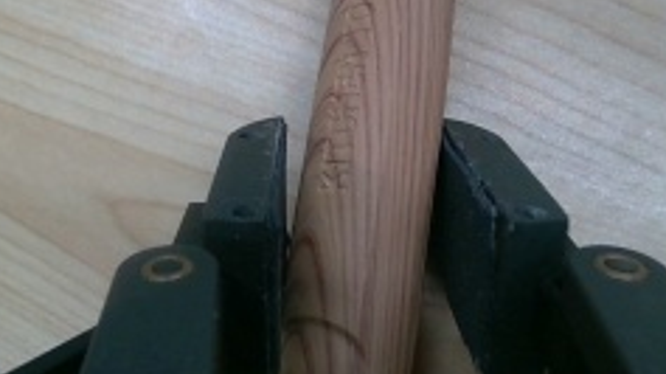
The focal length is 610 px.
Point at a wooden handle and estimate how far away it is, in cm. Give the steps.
Pixel: (361, 226)
Opposite edges: (313, 111), (438, 129)
Apparent size = sqrt((438 - 313)^2 + (129 - 111)^2) = 126 px
Physical size: about 1.8 cm
Distance = focal length * physical size / apparent size = 610 * 1.8 / 126 = 8.7 cm
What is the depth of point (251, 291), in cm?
7.4
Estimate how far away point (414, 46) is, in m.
0.088
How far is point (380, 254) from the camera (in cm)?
8.2
